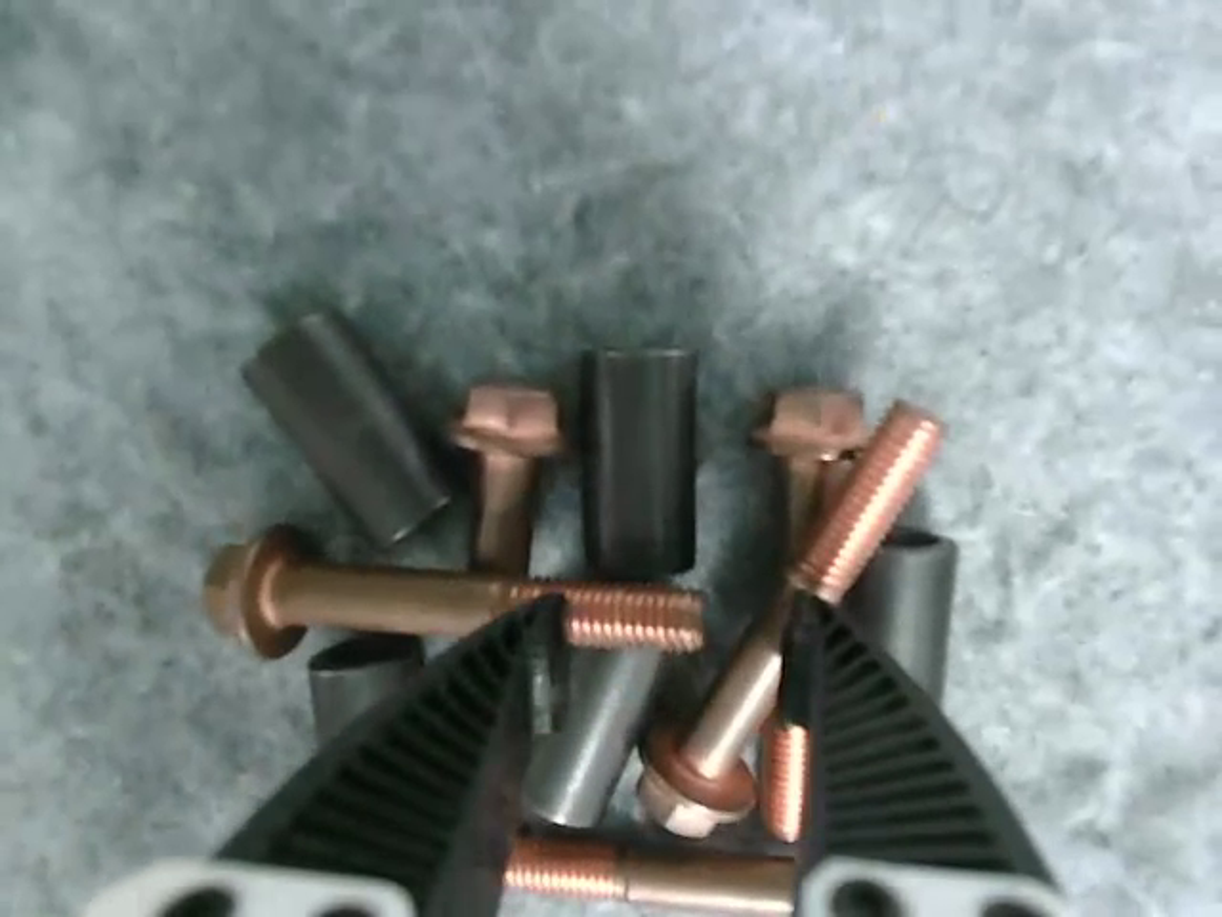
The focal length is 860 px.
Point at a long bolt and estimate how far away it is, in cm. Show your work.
Position in the image: (697, 788)
Endpoints: (671, 830), (880, 424)
Span in the image = sqrt((880 - 671)^2 + (830 - 424)^2) = 457 px
True span: about 7.1 cm
Depth = focal length * true span / span in the image = 860 * 7.1 / 457 = 13.4 cm
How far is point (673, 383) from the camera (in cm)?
12.3
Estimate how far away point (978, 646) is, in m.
0.141
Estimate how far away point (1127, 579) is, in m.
0.140
